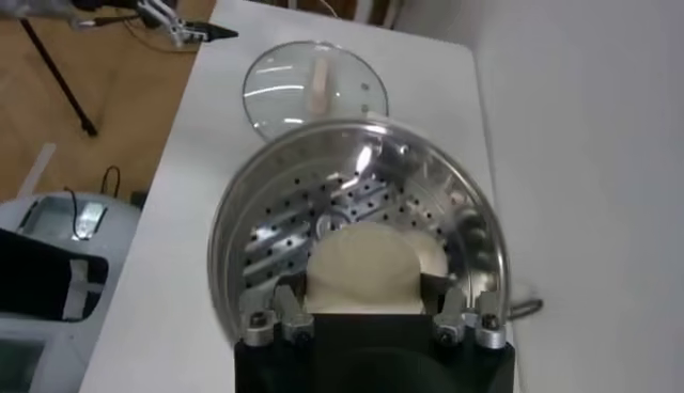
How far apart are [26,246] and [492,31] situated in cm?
116.4

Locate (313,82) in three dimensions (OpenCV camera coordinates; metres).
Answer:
(-0.058, -0.206, 0.625)

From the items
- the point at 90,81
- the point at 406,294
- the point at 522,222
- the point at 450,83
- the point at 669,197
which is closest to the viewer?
the point at 406,294

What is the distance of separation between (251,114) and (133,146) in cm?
100.9

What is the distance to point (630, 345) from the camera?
0.367 meters

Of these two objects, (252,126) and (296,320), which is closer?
(296,320)

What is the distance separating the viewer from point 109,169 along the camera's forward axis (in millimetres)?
1332

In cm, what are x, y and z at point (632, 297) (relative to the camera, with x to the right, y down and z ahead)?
(30.8, 10.7, 37.3)

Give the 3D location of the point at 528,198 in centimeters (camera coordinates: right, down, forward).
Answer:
(29.9, 0.0, 57.1)

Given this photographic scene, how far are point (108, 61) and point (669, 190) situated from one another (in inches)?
75.46

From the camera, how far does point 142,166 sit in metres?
1.363

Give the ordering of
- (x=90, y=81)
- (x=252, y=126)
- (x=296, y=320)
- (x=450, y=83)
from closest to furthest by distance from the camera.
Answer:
1. (x=296, y=320)
2. (x=252, y=126)
3. (x=450, y=83)
4. (x=90, y=81)

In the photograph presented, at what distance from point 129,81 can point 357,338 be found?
1.753m

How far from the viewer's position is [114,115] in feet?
4.693

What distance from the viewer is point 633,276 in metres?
0.375

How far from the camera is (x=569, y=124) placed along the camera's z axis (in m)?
0.502

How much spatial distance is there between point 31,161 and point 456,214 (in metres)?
1.581

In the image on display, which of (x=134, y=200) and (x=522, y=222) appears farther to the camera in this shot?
(x=134, y=200)

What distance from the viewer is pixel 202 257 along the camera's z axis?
51.8 cm

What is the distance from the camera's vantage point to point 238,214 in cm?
38.2

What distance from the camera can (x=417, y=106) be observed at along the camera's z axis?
2.366 feet

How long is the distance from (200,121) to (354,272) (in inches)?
20.01

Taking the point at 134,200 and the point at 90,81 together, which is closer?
the point at 134,200
